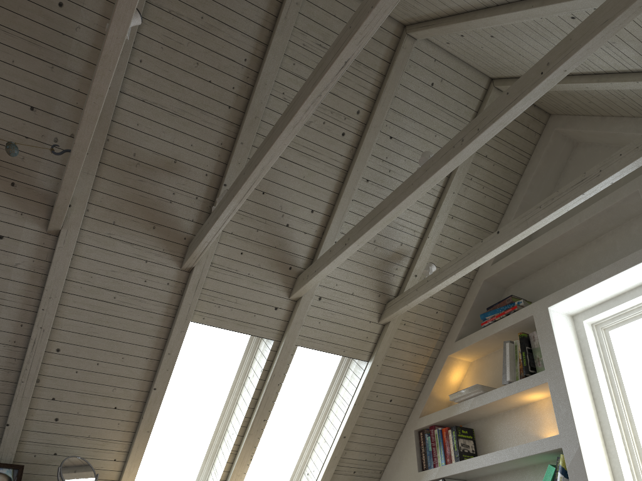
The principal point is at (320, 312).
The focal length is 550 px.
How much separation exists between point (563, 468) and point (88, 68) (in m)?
2.76

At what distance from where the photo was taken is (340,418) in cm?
345

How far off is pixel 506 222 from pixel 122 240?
2.17 meters

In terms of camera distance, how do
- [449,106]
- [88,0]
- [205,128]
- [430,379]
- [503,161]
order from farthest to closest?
[430,379] → [503,161] → [449,106] → [205,128] → [88,0]

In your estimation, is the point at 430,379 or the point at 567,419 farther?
the point at 430,379

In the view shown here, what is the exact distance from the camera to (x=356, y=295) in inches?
123

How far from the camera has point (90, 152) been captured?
91.1 inches

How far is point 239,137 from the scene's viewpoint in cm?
252

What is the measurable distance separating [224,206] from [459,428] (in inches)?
77.6

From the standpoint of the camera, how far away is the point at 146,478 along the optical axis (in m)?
3.34

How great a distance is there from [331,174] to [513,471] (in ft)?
6.28

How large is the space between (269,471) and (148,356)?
1.33 meters

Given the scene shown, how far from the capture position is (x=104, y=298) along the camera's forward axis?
260cm

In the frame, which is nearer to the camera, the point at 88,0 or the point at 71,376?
the point at 88,0

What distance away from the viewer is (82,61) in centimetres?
222

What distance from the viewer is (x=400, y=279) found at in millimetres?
3205

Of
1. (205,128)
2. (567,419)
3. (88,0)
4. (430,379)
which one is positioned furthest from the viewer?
(430,379)

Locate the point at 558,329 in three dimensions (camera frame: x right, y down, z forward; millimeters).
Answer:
(1233, 92, 2864)

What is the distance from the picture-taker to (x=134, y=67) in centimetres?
230

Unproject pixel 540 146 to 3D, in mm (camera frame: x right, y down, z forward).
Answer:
(1273, -964, 3202)

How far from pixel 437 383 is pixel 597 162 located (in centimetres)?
158

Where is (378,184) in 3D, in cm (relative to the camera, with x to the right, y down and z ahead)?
(30, -68, 293)
